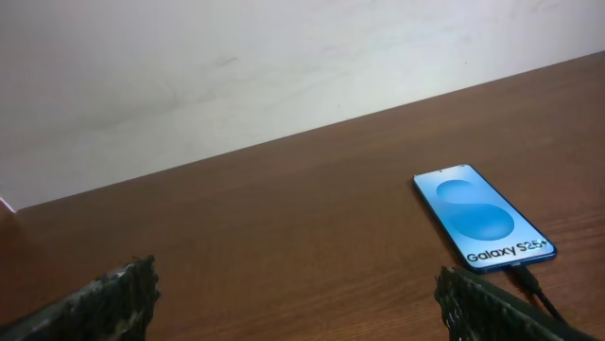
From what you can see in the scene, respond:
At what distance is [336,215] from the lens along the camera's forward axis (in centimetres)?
37.8

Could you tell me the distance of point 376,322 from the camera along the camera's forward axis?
251mm

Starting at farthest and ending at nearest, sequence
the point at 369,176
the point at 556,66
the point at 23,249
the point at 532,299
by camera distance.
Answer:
1. the point at 556,66
2. the point at 23,249
3. the point at 369,176
4. the point at 532,299

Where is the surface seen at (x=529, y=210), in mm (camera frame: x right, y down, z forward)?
(232, 41, 311)

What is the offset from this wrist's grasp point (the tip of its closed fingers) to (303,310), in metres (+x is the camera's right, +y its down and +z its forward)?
(0.002, 0.091, 0.180)

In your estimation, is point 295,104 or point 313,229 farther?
point 295,104

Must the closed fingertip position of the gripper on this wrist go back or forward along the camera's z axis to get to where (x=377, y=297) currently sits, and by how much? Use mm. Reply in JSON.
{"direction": "forward", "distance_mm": 174}

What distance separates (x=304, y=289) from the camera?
0.969 ft

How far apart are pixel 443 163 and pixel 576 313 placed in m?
0.225

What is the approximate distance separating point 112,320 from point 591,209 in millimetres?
394

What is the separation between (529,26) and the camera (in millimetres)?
579

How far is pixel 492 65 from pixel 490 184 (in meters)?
0.378

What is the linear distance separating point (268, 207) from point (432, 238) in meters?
0.213

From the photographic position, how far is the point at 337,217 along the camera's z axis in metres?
0.374

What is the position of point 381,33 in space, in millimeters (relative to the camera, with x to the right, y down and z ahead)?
(142, -248, 553)

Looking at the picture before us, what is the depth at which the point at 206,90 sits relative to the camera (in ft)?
1.844

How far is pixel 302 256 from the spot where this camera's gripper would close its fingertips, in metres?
0.245

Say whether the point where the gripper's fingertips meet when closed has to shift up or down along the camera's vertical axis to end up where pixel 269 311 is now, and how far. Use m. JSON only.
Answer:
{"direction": "down", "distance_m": 0.096}

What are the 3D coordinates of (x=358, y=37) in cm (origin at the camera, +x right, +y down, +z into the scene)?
(10.0, -24.0, 55.1)

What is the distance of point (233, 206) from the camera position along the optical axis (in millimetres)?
449

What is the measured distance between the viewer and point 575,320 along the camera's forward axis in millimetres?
217

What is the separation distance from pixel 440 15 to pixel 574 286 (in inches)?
19.14

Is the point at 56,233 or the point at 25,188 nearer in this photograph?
the point at 56,233

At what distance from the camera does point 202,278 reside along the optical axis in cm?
33.8

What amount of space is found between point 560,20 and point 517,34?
0.082 metres

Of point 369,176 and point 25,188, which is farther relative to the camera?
point 25,188

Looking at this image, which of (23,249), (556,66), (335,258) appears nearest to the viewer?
(335,258)
